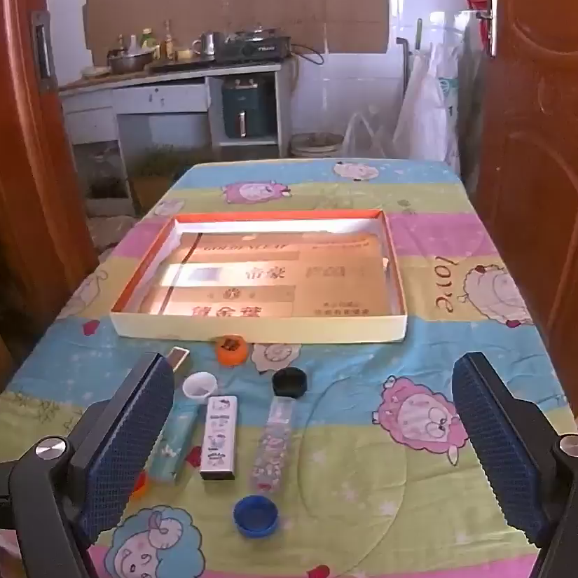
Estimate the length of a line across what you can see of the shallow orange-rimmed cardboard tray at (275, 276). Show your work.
Actual size ~ 31.4 cm
Edges: (130, 279), (399, 275)
Size in pixels = sqrt((399 - 130)**2 + (279 - 275)**2) = 269 px
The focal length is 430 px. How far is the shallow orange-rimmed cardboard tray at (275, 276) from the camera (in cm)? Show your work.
Depth = focal length * actual size / size in pixels = 430 * 31.4 / 269 = 50.2 cm
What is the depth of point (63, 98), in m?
1.895
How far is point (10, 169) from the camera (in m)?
0.383
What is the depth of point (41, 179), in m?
0.433
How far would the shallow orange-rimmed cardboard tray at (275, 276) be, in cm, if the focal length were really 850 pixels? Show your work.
Depth = focal length * actual size / size in pixels = 850 * 31.4 / 269 = 99.2 cm
